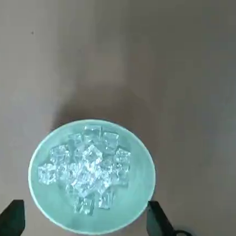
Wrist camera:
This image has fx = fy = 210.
tcp to the pale green bowl seen at [90, 222] along the approach axis, how far
Options: 0.099 m | 0.176 m | 0.055 m
=> 0.099 m
Where along the depth axis is the ice cubes seen at [89, 170], counting from the camera?
Options: 0.543 m | 0.375 m | 0.259 m | 0.179 m
=> 0.259 m
Is the gripper's aim off the pale green bowl seen at [90, 222] by no more than 0.03 m?
Options: No | Yes
=> No
